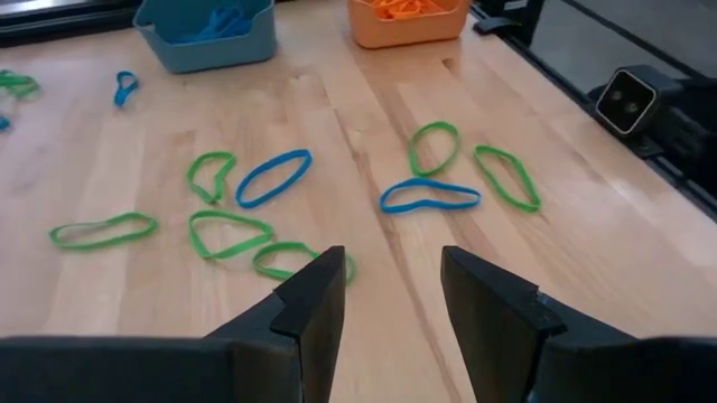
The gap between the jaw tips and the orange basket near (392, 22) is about 15.1 in.
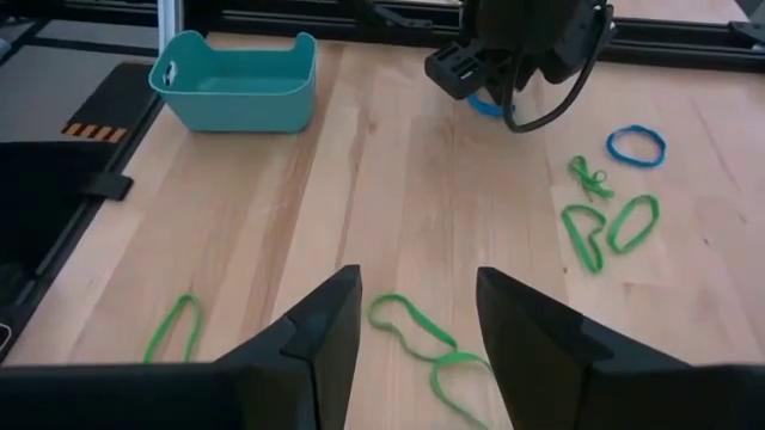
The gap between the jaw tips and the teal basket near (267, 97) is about 11.8 in.
